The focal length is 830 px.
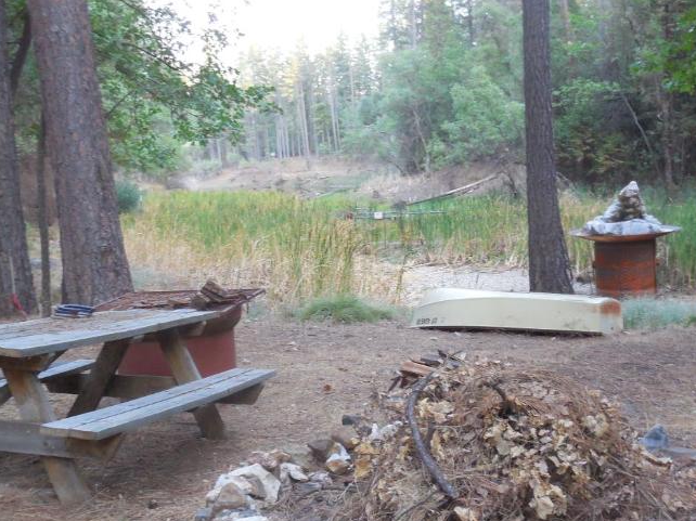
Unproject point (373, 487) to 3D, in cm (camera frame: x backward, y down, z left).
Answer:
(-326, 90, -10)

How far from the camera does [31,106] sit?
12407mm

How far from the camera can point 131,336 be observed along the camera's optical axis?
13.6 feet

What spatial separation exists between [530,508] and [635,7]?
24.1 meters

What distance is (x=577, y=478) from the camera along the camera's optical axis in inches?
123

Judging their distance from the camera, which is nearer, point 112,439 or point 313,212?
point 112,439

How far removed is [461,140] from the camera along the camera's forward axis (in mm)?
31832

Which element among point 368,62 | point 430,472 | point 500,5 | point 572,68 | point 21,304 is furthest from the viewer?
point 368,62

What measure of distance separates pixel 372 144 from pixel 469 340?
1681 inches

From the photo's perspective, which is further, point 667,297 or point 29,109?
point 29,109

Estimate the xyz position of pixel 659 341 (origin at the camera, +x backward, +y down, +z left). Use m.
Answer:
(-7.18, 0.72, -2.76)

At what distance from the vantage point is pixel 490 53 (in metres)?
37.4

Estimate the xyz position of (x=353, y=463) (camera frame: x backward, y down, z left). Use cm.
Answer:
(-376, 92, -3)

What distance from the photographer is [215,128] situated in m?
10.8

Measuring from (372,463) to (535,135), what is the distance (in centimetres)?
630

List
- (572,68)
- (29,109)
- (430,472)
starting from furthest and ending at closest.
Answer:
(572,68) → (29,109) → (430,472)

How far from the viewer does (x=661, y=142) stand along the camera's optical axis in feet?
79.5

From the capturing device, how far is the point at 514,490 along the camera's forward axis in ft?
9.82

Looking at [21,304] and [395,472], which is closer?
[395,472]

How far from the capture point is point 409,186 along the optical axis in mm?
34142

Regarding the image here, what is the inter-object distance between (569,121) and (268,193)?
980 cm

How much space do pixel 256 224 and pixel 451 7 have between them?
40.2 m

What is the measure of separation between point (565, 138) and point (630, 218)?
16242 millimetres
